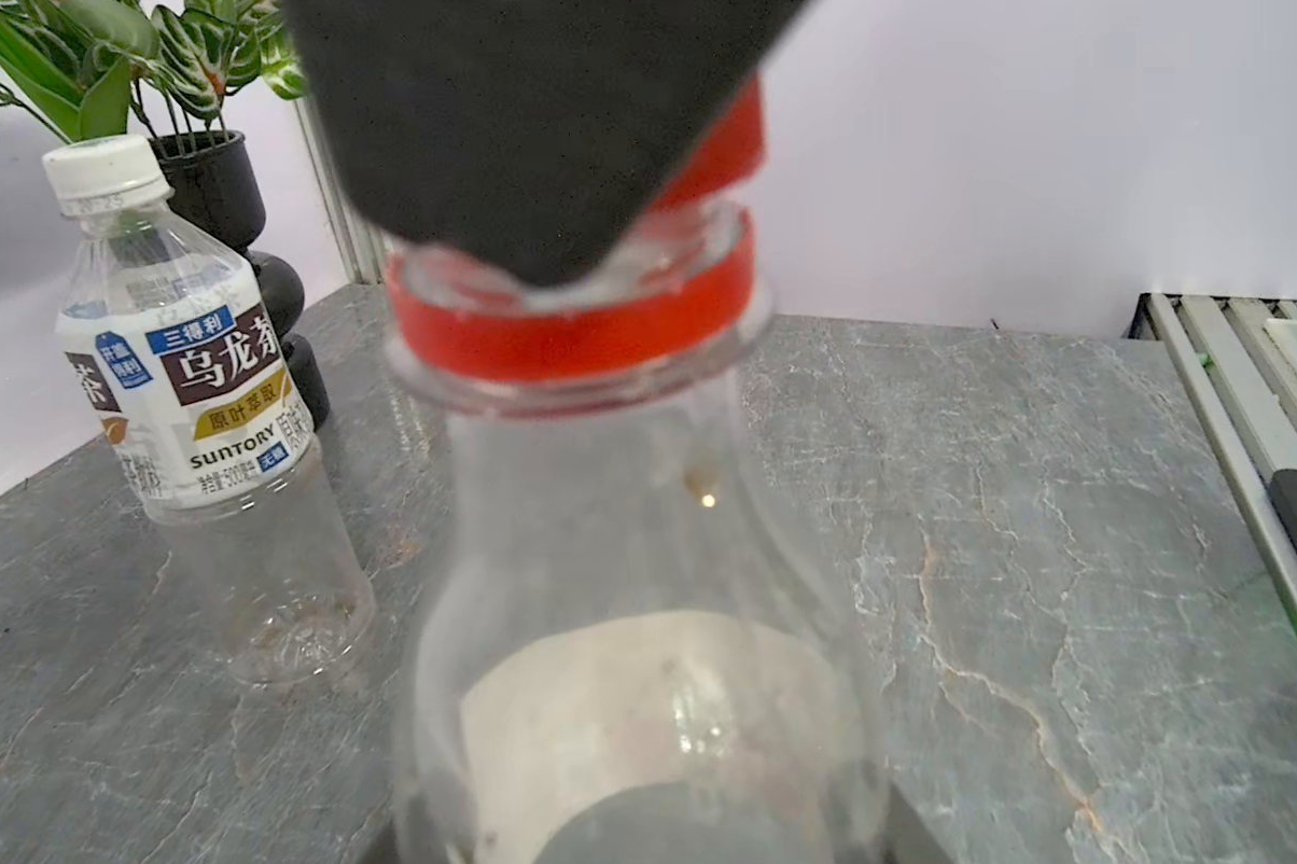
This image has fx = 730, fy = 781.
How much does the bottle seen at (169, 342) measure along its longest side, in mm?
214 millimeters
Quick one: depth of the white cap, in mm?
226 millimeters
